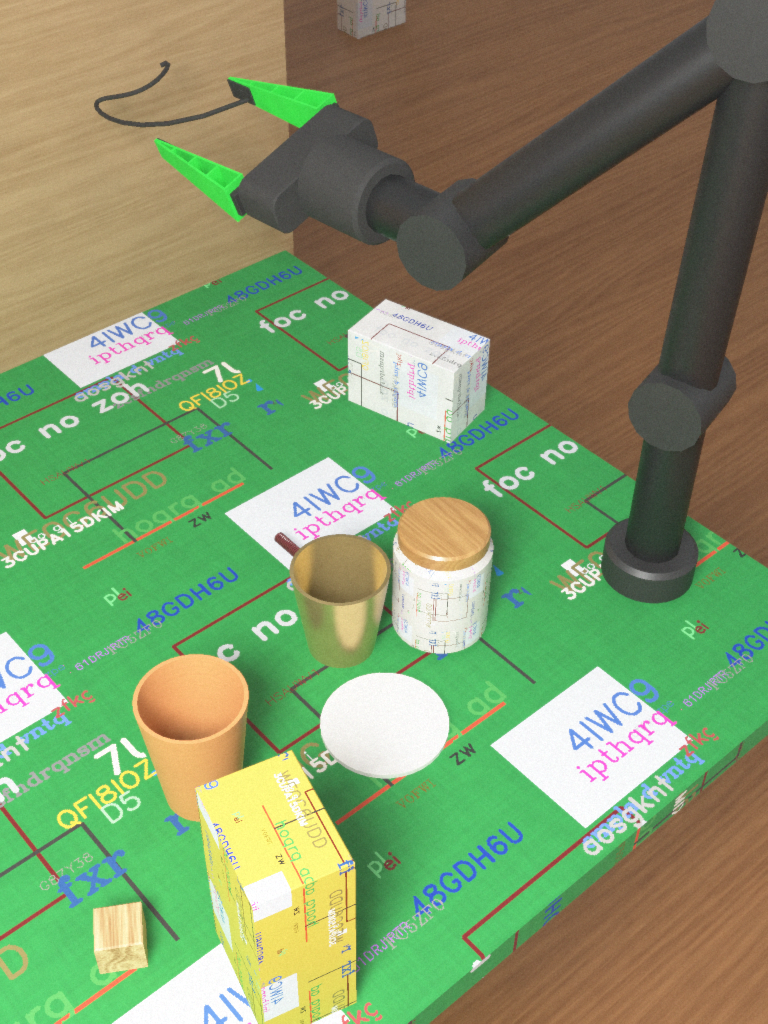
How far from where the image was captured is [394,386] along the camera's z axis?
1.261 metres

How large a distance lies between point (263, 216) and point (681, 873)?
1.011 meters

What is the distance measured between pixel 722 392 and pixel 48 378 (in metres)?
0.682

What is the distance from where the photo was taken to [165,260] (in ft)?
4.606

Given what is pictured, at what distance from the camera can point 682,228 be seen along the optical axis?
2764mm

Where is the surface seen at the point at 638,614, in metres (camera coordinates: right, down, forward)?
(0.211, 0.085, 1.102)

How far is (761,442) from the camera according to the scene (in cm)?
225.0

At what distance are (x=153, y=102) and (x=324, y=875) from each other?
839 millimetres

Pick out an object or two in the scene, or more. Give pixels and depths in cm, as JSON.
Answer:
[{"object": "box", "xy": [280, 891], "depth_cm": 72.6}]

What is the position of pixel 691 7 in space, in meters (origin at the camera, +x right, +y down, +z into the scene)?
(0.840, -1.378, 3.623)

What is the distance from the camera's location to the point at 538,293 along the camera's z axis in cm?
257.9

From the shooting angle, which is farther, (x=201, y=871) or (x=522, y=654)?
(x=522, y=654)

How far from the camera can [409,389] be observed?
1.251 m

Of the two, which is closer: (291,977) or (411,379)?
(291,977)

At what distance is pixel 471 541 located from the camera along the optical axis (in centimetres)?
100.7

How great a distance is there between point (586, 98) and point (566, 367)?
43.42 inches

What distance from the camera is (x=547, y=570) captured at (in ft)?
3.736

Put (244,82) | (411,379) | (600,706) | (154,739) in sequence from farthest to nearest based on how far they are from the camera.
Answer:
(411,379) > (244,82) > (600,706) > (154,739)
